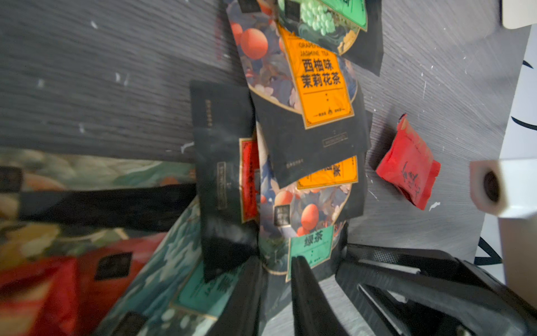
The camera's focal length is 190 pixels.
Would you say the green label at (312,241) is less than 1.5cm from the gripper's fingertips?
No
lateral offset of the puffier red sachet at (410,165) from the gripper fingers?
13.0cm right
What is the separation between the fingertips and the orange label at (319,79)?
9.4cm
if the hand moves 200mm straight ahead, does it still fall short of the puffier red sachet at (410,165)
No
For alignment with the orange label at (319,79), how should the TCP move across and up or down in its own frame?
2.5cm right / 8.0cm up
